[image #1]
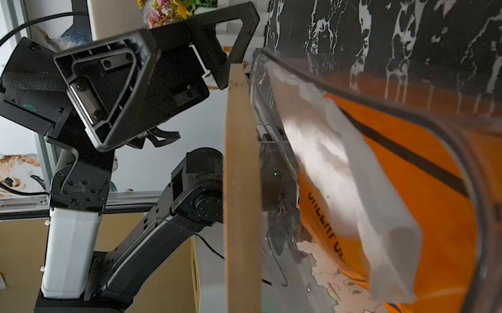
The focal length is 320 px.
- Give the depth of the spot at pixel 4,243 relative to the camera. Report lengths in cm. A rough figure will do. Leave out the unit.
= 94
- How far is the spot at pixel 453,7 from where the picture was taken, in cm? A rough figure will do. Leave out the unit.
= 19
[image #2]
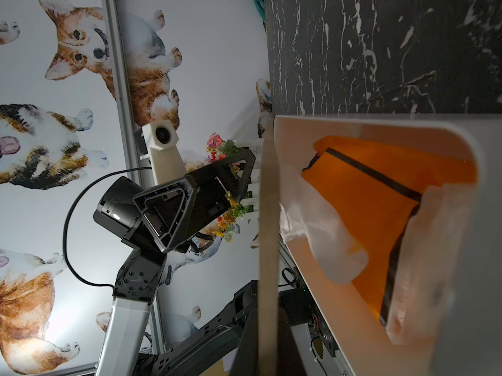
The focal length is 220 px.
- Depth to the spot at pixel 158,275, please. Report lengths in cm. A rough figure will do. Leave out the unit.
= 37
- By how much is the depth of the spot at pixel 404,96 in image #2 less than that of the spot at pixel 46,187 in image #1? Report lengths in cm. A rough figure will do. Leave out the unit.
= 52
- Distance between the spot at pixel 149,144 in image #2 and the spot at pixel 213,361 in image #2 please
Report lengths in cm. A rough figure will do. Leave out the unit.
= 38
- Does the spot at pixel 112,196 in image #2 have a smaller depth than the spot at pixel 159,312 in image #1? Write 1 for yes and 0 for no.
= 1
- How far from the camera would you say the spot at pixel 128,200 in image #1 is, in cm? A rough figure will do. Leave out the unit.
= 79
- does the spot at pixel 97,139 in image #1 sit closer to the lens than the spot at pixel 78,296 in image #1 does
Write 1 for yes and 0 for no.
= 1
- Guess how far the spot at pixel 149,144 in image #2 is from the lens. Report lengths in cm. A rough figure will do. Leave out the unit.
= 30
